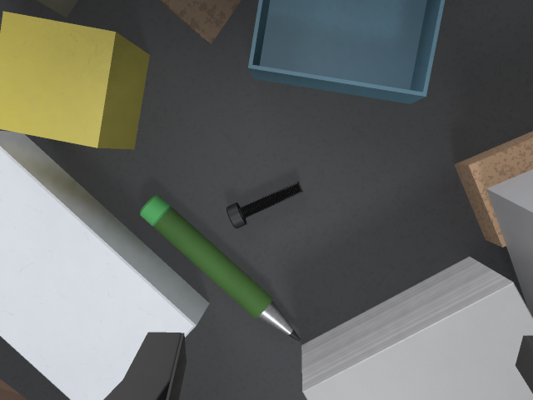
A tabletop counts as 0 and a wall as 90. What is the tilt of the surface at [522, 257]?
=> approximately 90°
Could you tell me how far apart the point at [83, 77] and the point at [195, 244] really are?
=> approximately 9 centimetres
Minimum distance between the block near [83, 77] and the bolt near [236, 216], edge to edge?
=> approximately 5 centimetres
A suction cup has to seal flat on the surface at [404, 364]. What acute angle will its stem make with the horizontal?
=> approximately 90°
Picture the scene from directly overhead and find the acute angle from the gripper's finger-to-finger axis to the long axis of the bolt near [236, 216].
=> approximately 25°
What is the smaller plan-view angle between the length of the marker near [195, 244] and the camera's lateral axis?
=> approximately 42°
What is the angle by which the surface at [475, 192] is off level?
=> approximately 89°
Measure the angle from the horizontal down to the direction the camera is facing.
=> approximately 84°
